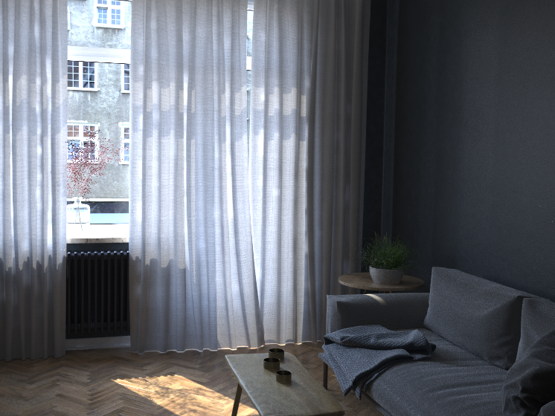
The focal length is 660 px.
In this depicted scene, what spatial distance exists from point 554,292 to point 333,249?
6.65ft

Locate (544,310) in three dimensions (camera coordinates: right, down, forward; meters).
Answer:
(1.25, 0.48, 3.12)

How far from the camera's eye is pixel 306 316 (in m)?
5.21

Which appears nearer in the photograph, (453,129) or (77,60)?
(453,129)

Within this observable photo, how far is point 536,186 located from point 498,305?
715 millimetres

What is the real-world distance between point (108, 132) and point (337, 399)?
8.62ft

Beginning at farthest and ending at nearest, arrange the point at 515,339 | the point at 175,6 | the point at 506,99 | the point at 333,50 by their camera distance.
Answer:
the point at 333,50
the point at 175,6
the point at 506,99
the point at 515,339

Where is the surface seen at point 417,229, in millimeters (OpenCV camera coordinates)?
(1040, 157, 4900)

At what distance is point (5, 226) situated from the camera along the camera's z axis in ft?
14.8

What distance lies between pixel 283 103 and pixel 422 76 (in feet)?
3.44

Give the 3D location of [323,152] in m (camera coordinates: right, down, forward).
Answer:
(0.36, -0.43, 5.13)

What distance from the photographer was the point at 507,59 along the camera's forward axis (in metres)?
3.83

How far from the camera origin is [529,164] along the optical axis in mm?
3644

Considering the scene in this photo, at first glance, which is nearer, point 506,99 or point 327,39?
point 506,99

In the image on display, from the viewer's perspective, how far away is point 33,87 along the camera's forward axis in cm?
448

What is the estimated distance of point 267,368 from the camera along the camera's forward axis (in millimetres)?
2835

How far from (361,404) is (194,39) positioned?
2760mm

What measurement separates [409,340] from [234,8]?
2.73m

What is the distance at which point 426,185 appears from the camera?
477cm

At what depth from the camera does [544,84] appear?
138 inches

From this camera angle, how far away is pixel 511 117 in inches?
149

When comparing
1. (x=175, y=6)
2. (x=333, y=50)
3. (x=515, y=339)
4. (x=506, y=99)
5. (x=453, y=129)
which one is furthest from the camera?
(x=333, y=50)

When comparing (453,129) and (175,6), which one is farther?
(175,6)
